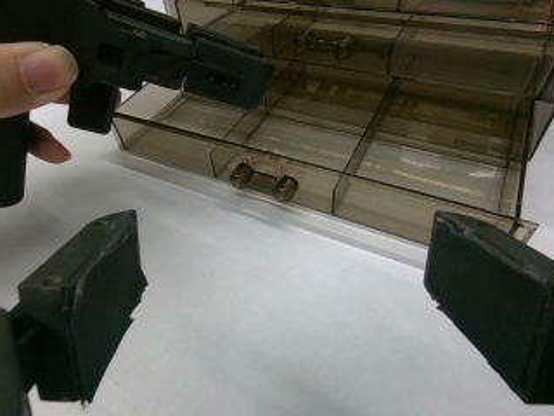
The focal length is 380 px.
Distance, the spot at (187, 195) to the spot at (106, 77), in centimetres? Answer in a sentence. The 3D distance between the spot at (187, 195) and the spot at (106, 77) comes to 9.0 cm.
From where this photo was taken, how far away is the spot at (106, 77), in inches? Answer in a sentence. Relative to the camera, the spot at (106, 77) sits at a depth of 5.1 in.
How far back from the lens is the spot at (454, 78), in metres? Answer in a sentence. Measured from the camera, the spot at (454, 78) is 0.197 m away.
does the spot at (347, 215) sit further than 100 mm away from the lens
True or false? true
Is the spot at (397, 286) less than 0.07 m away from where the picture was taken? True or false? false
